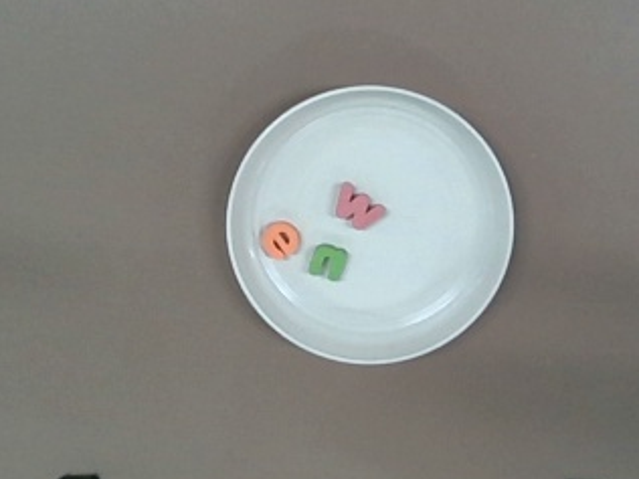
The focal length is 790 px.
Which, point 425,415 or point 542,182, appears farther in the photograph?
point 425,415

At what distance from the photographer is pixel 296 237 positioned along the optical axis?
0.56 metres

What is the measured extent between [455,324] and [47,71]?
0.34 meters

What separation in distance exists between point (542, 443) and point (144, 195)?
35.3cm

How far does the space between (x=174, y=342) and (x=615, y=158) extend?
0.35 m

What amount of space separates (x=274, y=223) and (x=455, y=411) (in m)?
0.20

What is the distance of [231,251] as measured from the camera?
550mm

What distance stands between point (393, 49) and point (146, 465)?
0.37 metres

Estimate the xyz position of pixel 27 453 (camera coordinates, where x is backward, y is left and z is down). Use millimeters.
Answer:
(-628, 223, 165)

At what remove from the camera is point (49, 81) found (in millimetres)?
552

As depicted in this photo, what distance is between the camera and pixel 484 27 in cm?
52.3

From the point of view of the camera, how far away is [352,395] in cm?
59.8

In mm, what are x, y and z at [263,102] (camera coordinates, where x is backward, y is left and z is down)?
(-546, 38, -95)

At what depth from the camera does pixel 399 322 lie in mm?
574

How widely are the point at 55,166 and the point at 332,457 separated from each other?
0.30 metres

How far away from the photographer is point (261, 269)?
568 mm

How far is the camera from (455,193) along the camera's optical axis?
54.8 cm

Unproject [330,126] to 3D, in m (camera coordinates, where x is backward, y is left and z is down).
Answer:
(-0.541, -0.009, -0.078)

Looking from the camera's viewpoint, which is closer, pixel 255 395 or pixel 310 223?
pixel 310 223

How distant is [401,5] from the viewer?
523mm
